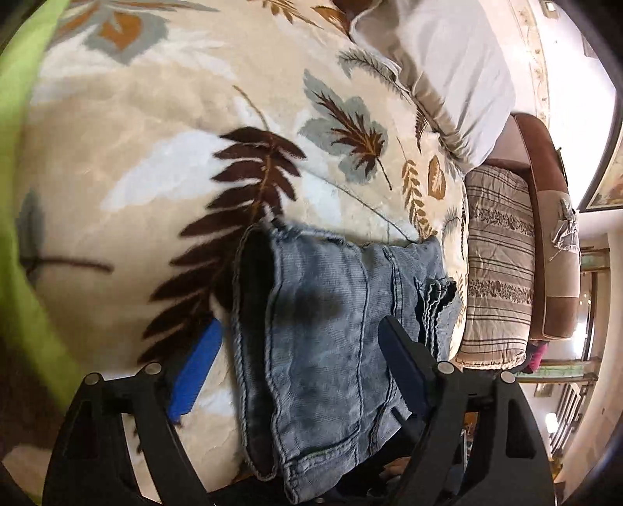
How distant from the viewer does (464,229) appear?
628mm

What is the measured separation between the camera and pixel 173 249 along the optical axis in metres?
0.099

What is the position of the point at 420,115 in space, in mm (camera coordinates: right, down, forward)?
(260, -300, 404)

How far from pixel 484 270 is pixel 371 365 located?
726 millimetres

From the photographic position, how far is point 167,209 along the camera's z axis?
9.7 cm

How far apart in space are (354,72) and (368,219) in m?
0.201

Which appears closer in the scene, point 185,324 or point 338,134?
point 185,324

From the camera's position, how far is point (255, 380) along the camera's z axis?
111mm

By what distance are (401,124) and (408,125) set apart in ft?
0.138

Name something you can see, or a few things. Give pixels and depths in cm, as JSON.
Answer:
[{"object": "leaf-print blanket", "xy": [155, 156], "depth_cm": 9.2}]

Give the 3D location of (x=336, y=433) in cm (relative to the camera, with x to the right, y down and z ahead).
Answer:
(2.3, 11.4, 12.0)

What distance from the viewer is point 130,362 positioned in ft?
0.260

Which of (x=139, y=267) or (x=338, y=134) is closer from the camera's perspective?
(x=139, y=267)

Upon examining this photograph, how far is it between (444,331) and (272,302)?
34.9 centimetres

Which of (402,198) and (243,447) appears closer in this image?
(243,447)

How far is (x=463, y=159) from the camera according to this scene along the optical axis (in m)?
0.534

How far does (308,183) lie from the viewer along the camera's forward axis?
0.165 metres

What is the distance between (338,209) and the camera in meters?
0.188
